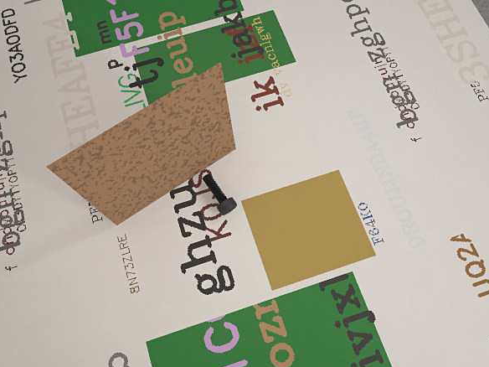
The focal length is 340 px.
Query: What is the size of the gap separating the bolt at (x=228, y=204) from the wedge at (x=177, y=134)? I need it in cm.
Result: ~0.9 centimeters
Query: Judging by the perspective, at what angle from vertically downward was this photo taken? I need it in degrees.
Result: ~18°
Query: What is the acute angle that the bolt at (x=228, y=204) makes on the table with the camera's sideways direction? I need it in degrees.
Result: ~55°
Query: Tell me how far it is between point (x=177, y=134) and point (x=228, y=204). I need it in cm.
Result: ~6.6 centimeters
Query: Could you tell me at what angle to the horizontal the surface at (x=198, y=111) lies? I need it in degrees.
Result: ~79°
